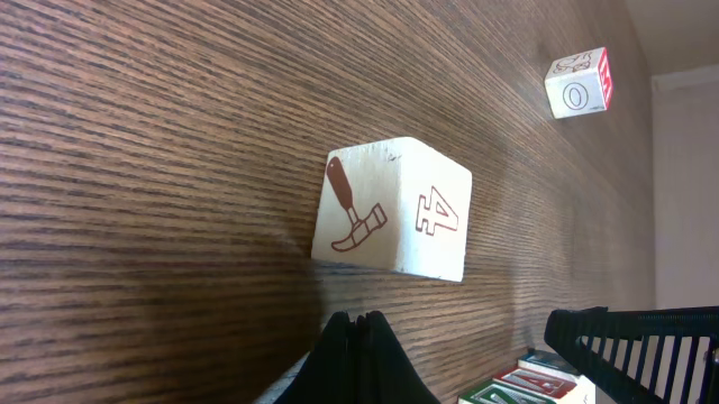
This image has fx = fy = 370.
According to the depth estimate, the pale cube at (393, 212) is 3.1 inches from the camera.
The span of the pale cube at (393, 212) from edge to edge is 1.5 inches.
